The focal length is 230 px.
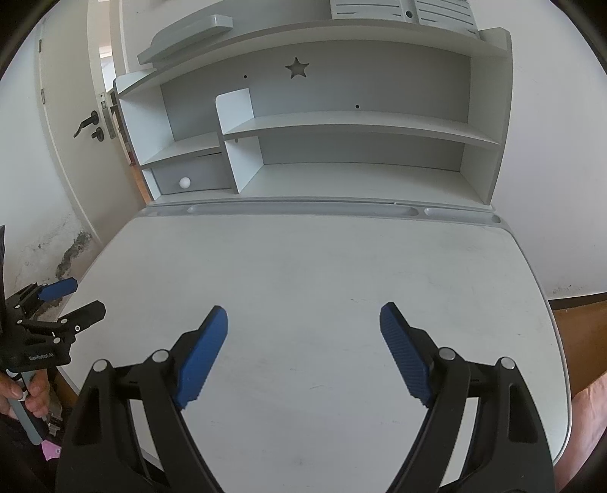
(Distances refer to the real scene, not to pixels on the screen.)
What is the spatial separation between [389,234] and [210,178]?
36.2 cm

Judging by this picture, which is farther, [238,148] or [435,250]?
[238,148]

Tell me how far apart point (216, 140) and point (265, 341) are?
391 mm

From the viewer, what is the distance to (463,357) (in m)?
0.165

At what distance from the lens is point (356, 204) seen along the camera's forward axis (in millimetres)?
367

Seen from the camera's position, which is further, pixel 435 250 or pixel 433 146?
pixel 433 146

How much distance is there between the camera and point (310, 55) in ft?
1.130

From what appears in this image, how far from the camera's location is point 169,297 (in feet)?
0.852

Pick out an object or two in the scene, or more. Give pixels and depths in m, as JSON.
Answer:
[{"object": "grey-white shelf hutch", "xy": [357, 125], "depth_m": 0.309}]

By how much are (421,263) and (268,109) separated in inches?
16.96

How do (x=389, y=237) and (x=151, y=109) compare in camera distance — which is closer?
(x=389, y=237)

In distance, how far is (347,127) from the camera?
31.4 centimetres

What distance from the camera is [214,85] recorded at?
16.06 inches

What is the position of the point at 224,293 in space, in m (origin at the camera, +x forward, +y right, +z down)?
(0.258, -0.096, 0.053)

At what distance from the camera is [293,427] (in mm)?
146

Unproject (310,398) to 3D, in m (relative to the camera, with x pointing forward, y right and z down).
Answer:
(0.164, 0.004, 0.124)

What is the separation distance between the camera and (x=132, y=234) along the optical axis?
0.387 m

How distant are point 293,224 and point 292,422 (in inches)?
10.29
